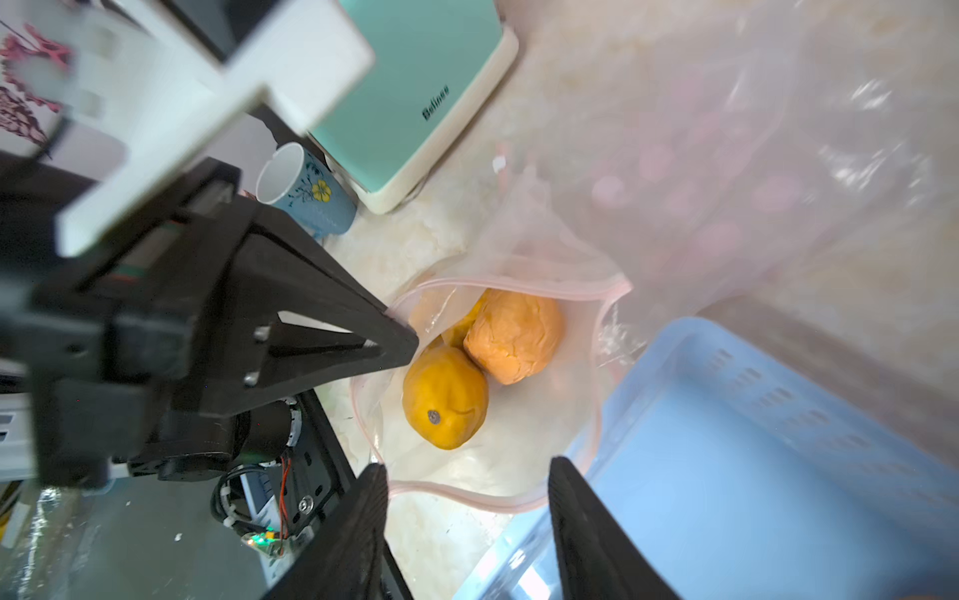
1. What horizontal-and-vertical displacement aligns the gripper with the blue flowered mug at (306, 192)? No need to be exact.
left: 0.19 m, then up: 0.01 m
2. 0.27 m forward along the gripper axis — would that still leave it short of the blue flowered mug at (306, 192)?
yes
